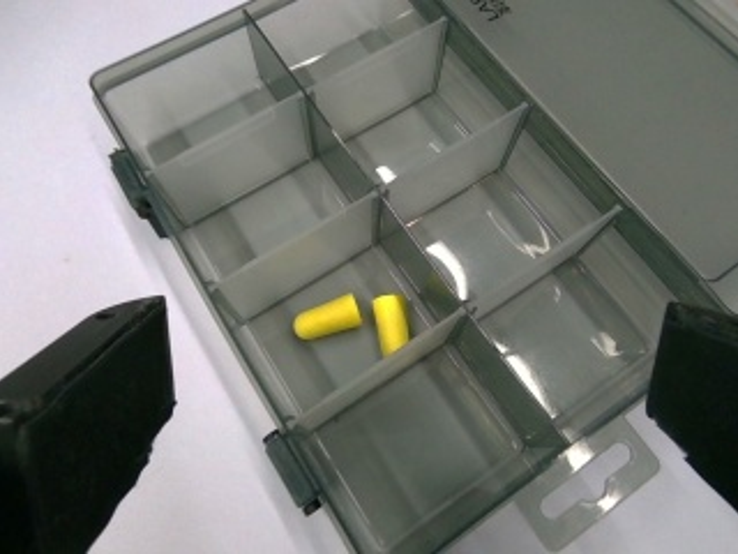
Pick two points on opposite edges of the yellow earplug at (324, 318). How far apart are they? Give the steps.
Real size ≈ 2.4 cm
Edges: (294, 329), (357, 308)
Size in the image = √((357 - 294)² + (329 - 308)²) = 66 px
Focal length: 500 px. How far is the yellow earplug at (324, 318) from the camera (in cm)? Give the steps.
Depth = focal length · real size / size in the image = 500 · 2.4 / 66 = 18.2 cm
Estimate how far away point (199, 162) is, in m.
0.177
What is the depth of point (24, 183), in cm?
21.6
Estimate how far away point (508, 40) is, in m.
0.233
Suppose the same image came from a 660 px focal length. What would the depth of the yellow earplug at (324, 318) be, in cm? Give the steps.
Depth = focal length · real size / size in the image = 660 · 2.4 / 66 = 24.0 cm
